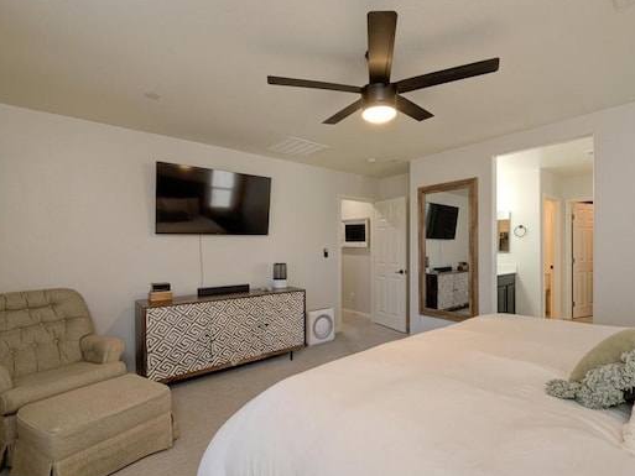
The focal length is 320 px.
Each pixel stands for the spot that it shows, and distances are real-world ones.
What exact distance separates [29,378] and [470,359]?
9.16 ft

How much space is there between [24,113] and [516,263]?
6.16m

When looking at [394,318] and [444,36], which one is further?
[394,318]

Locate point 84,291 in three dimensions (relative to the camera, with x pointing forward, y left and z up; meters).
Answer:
(3.22, 2.14, -0.50)

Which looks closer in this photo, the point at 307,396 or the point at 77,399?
the point at 307,396

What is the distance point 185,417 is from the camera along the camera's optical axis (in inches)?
103

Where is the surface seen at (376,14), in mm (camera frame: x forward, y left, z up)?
(1314, -250, 917)

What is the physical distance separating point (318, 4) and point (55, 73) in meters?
1.94

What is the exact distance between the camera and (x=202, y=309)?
127 inches

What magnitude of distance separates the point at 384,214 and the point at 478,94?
2915 mm

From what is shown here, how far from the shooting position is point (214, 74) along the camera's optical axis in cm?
230

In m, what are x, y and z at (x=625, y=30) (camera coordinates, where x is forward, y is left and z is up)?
(1.65, -1.71, 1.15)

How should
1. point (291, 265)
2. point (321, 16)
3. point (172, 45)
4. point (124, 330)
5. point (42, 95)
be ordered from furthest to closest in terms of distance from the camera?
point (291, 265) → point (124, 330) → point (42, 95) → point (172, 45) → point (321, 16)

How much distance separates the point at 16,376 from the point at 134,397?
100cm

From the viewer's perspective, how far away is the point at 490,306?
354 centimetres

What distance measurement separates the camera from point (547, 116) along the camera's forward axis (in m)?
2.83

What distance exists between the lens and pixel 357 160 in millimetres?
4442

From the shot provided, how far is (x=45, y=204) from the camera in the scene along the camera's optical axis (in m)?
3.07

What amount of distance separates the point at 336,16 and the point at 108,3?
1.11 meters

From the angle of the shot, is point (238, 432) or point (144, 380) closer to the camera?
point (238, 432)

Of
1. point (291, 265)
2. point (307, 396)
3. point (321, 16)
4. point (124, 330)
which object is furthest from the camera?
point (291, 265)

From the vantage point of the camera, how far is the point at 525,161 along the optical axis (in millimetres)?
4267

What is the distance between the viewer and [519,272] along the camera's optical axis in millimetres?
4856
